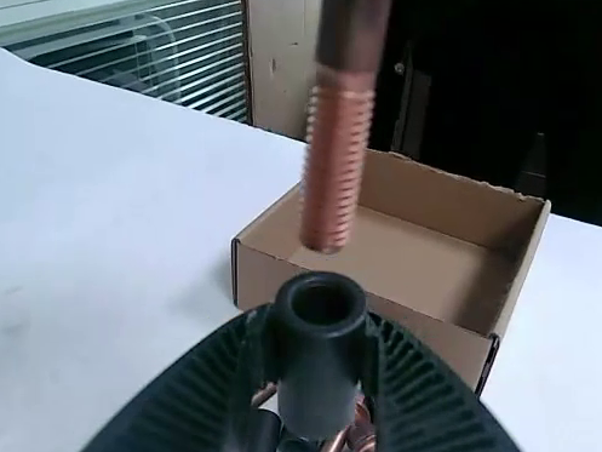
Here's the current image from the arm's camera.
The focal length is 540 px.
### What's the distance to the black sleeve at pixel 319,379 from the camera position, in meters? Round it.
Approx. 0.12 metres

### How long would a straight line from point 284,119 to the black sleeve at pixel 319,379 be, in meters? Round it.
Approx. 1.17 metres

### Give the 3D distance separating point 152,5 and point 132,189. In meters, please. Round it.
Approx. 0.61 metres

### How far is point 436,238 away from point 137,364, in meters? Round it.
Approx. 0.23 metres

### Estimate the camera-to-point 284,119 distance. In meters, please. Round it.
Approx. 1.26 metres

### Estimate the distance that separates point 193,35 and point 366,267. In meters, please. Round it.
Approx. 0.78 metres

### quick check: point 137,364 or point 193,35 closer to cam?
Point 137,364

